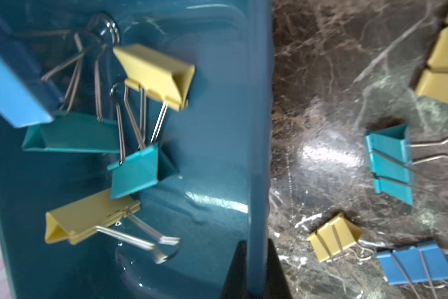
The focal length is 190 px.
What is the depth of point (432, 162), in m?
0.14
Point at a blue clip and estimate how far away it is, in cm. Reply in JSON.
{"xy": [406, 256], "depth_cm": 17.5}
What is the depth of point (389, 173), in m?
0.14
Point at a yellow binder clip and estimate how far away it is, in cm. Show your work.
Location: (334, 237)
Edges: (317, 258), (362, 231)
Span in pixels = sqrt((362 - 317)**2 + (258 - 231)**2) = 52 px
Physical span ~ 5.2 cm
Distance from the camera = focal length * physical span / span in pixels = 190 * 5.2 / 52 = 19.0 cm
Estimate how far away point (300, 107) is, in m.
0.16
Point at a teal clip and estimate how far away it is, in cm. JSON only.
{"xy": [139, 171], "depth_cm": 14.6}
